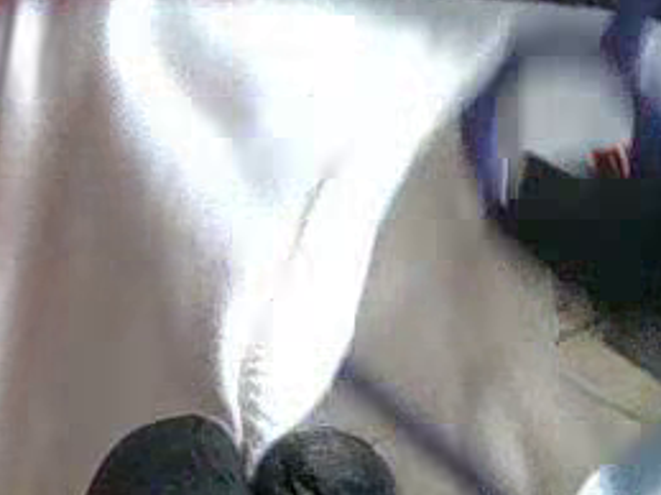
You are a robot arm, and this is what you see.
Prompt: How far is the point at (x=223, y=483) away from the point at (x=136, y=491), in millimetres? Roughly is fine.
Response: 7 millimetres.

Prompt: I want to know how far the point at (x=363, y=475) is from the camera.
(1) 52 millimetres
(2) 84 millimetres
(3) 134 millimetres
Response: 2

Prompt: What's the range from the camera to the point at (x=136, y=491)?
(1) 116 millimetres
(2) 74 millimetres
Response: 2

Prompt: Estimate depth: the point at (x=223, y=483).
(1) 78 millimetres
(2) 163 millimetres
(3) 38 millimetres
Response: 1

